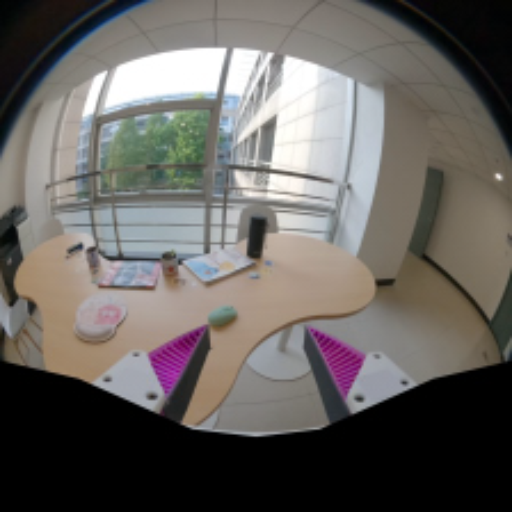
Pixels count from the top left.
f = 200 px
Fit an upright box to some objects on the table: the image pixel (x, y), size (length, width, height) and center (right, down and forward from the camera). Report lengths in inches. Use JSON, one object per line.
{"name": "green computer mouse", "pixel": [220, 316], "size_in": [3.5, 1.8, 1.4], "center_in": [-4.1, 7.6, 23.8]}

